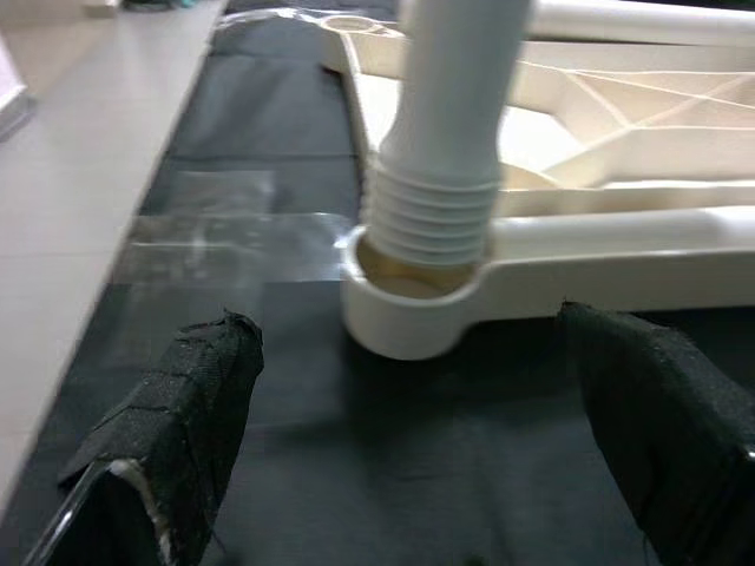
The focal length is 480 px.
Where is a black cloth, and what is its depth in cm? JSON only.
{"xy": [457, 459], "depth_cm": 14.6}
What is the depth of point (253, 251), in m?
0.21
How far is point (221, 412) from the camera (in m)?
0.08
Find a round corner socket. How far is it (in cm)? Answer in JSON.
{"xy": [405, 311], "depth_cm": 15.2}
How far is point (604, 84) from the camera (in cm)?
31.8
